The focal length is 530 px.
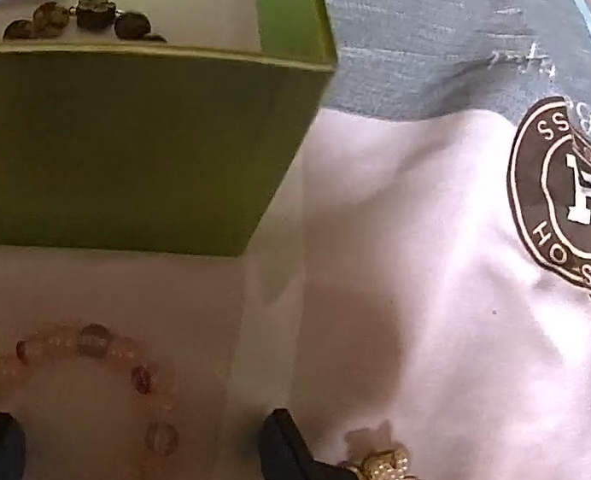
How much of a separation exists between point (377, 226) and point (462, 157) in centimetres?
4.4

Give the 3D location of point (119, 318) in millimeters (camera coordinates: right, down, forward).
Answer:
(-42, 19, 119)

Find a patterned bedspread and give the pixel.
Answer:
[537,33]

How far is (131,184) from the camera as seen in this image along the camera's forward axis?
0.098 meters

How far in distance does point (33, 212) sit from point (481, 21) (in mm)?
202

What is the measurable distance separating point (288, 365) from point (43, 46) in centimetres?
9.3

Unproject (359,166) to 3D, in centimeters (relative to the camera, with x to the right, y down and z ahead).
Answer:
(2.0, -2.2, 15.9)

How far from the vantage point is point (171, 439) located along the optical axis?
0.113m

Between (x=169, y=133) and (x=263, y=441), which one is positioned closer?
(x=169, y=133)

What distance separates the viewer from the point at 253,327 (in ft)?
0.423

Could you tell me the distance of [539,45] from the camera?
20.5 centimetres

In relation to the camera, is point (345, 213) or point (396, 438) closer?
point (396, 438)

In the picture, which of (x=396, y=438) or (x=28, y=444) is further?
(x=396, y=438)

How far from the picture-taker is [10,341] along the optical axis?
10.9 centimetres

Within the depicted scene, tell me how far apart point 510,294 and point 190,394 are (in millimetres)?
105

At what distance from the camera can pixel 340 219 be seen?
14.8 cm

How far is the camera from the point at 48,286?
11.7 centimetres

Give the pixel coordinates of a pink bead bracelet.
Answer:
[84,434]

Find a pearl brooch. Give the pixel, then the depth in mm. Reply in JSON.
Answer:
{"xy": [388, 477], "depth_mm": 122}

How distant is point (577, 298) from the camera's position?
169 mm
